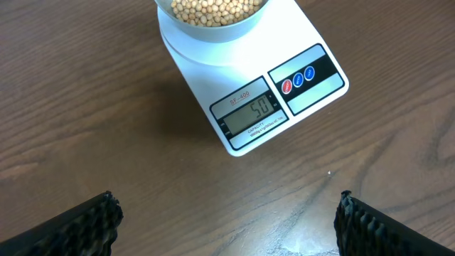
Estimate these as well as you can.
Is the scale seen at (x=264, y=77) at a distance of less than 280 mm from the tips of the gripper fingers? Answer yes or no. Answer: Yes.
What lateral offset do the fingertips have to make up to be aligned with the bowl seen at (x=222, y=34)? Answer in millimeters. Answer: Left by 6 mm.
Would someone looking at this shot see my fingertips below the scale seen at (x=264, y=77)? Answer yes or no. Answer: Yes.
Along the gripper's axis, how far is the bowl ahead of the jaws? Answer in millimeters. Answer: 151 mm.
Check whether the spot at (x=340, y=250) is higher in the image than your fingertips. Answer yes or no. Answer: No.
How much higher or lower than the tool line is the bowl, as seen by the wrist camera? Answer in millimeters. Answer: Up by 57 mm.
